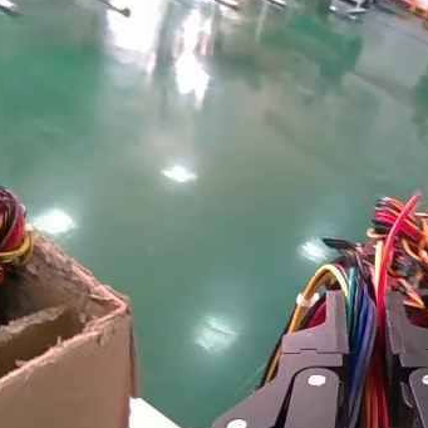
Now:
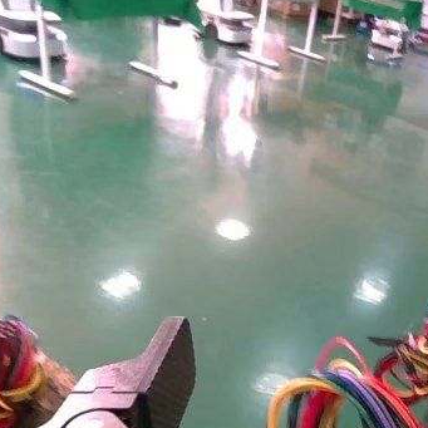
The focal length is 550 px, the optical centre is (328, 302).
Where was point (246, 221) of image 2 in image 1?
[194, 163]
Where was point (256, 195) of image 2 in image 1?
[207, 138]
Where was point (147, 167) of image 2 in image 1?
[96, 96]
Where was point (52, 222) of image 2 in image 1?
out of view
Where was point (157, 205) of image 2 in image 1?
[106, 136]
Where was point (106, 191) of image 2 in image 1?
[51, 116]
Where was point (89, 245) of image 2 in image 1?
[33, 170]
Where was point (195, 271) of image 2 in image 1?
[143, 206]
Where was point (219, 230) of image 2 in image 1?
[166, 168]
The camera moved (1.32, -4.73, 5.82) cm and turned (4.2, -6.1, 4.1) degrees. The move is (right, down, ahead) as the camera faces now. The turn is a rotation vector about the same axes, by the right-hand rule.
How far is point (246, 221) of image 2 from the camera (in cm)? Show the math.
In image 1: (194, 163)
Lens distortion: small
Without the rotation = (194, 163) rotated by (-4.2, 6.1, -4.1) degrees = (248, 215)
Disparity in y = 215 − 221 = -6 px, too small to triangulate
Depth ≈ 236.7 cm
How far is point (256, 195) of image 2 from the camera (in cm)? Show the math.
In image 1: (207, 138)
Lens distortion: small
Without the rotation = (207, 138) rotated by (-4.2, 6.1, -4.1) degrees = (259, 190)
Disparity in y = 190 − 195 = -5 px, too small to triangulate
Depth ≈ 257.2 cm
